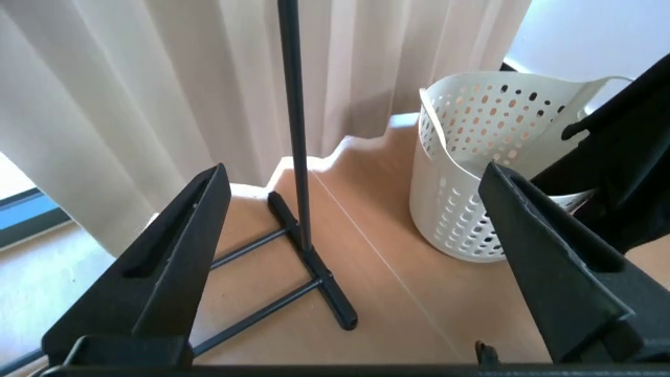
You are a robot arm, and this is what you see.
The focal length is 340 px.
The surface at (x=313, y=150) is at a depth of 39.1 inches.
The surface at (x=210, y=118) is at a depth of 30.3 inches.
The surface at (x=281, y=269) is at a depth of 32.9 inches.
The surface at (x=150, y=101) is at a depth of 25.1 inches.
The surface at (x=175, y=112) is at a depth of 28.0 inches.
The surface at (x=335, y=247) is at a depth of 34.4 inches.
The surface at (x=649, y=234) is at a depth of 21.9 inches.
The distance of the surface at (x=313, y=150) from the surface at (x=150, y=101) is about 18.1 inches.
